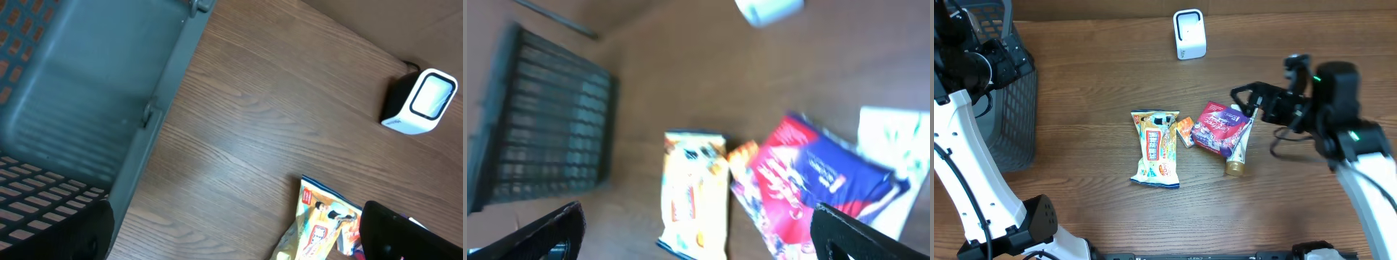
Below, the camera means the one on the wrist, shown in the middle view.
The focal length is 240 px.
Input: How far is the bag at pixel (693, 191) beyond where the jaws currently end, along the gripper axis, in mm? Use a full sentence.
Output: For the fingertips to be even with the bag at pixel (693, 191), the arm must advance 229 mm.
